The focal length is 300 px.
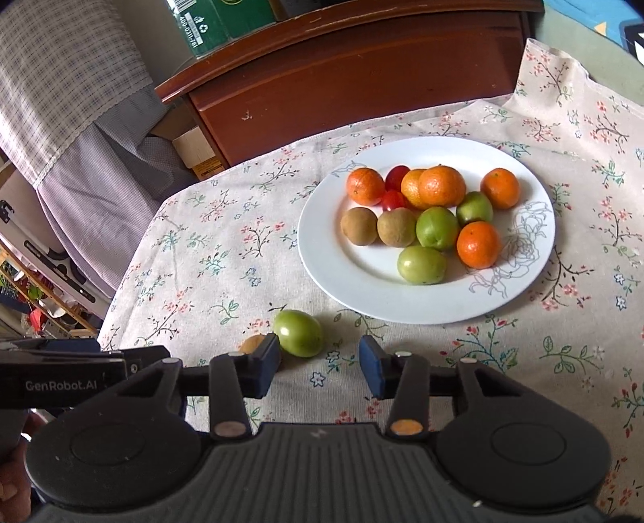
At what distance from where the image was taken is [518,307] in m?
0.151

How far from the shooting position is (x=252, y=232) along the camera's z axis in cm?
29.2

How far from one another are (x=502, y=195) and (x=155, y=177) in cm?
57.4

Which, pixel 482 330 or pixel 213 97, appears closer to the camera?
pixel 482 330

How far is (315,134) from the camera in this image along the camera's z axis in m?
0.355

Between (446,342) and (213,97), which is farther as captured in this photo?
(213,97)

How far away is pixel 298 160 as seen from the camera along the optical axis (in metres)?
0.337

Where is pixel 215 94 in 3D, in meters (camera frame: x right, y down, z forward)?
(-0.128, -0.219, 0.310)

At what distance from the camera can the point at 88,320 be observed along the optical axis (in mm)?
712

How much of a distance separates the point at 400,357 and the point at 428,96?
33.3 cm

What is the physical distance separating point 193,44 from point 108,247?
466 millimetres

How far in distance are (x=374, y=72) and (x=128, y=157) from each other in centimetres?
45.4

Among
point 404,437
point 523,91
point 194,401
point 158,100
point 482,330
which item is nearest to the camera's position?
point 404,437

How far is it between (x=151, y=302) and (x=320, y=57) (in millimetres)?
325

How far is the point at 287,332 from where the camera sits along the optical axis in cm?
17.5

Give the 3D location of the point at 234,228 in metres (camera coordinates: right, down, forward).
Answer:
(-0.090, -0.044, 0.307)

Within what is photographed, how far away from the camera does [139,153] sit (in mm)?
455

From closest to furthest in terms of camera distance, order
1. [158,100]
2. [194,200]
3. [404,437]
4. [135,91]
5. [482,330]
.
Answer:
1. [404,437]
2. [482,330]
3. [194,200]
4. [135,91]
5. [158,100]

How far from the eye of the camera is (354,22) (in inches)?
8.98

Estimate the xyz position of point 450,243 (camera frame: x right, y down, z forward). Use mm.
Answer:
(83, -17, 175)

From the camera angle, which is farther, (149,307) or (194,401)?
(149,307)

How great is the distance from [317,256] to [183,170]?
0.467m

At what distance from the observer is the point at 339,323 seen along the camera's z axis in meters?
0.191
